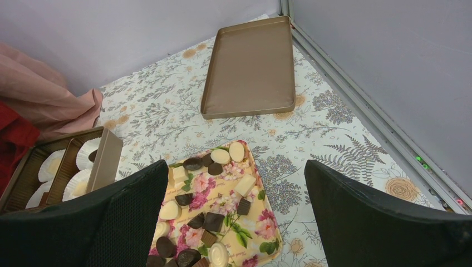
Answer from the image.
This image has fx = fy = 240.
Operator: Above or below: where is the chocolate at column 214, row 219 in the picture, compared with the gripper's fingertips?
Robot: below
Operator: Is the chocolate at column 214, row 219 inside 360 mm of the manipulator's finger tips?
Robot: yes
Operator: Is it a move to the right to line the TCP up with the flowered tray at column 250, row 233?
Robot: yes
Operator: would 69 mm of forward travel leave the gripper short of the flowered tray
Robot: no
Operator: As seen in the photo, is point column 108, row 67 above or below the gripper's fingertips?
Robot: above
